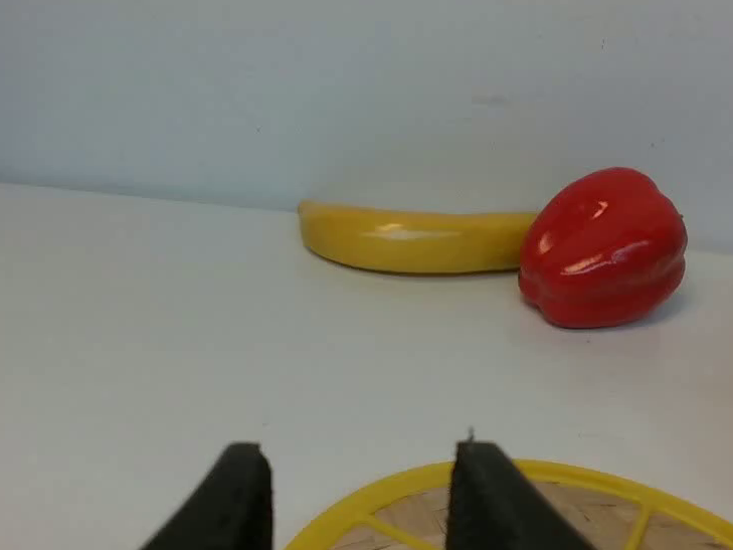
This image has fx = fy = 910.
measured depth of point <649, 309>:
19.5 inches.
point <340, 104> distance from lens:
21.9 inches.
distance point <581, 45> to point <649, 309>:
6.2 inches.
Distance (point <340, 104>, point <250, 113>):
2.2 inches.
